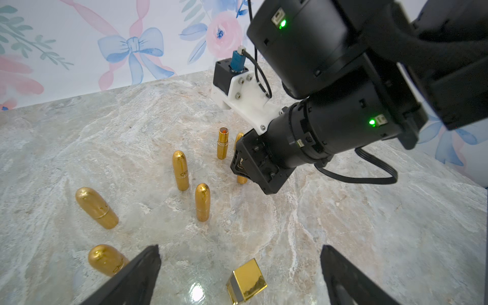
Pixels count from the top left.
Forward distance along the tool axis, fingertips to the small gold cube at pixel (247, 279), in millimetres? Number only.
Answer: 23
what in-plane offset gets the end effector aligned with the small gold cube at pixel (247, 279) in the wrist cam view
Answer in millimetres. Number only. Positive means left and down.
Answer: [-6, +68]
